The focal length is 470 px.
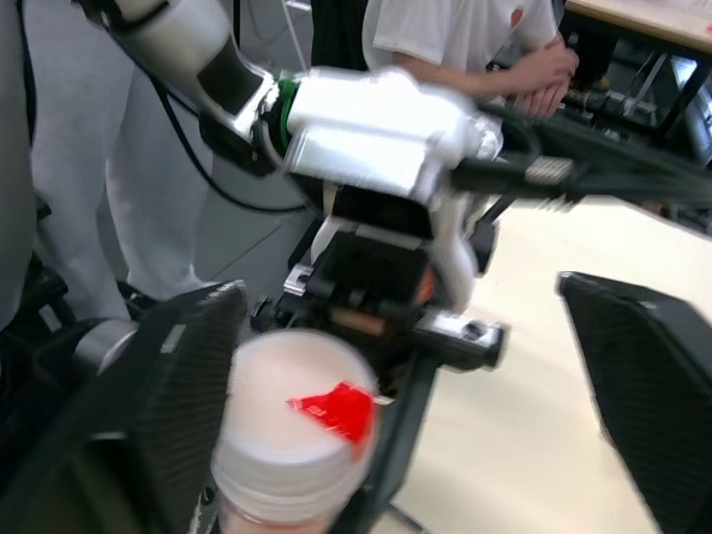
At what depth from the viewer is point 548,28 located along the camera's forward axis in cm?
95.3

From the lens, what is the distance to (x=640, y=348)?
0.072 m

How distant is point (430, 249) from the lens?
0.528 ft

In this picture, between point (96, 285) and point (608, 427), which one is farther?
point (96, 285)

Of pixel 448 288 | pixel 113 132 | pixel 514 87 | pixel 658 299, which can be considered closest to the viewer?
pixel 658 299

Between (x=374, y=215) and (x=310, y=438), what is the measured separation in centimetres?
7.2

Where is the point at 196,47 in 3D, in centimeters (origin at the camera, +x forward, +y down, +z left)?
(27.8, -13.2, 9.6)

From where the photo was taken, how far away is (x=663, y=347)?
0.067 meters

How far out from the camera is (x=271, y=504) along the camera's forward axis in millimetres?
101

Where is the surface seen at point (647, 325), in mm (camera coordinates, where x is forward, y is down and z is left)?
(71, 9, -44)

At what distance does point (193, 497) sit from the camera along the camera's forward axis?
0.239ft

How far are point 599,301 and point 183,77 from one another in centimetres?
28.1

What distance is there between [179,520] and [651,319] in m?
0.076

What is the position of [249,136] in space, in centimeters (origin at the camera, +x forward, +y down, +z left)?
(30.6, -8.6, 7.0)

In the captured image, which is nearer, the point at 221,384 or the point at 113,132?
the point at 221,384

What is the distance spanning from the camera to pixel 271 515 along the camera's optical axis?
0.102 metres

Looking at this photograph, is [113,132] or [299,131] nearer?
[299,131]

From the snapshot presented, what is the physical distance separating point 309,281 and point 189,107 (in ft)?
0.765

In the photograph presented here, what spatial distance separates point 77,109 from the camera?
63.5cm

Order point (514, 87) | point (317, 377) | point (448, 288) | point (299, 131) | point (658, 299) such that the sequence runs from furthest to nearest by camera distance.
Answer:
point (514, 87) → point (448, 288) → point (299, 131) → point (317, 377) → point (658, 299)

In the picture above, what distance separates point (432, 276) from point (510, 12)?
92.0 centimetres

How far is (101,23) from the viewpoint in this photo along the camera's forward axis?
0.873 ft

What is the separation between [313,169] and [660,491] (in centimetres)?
10.7
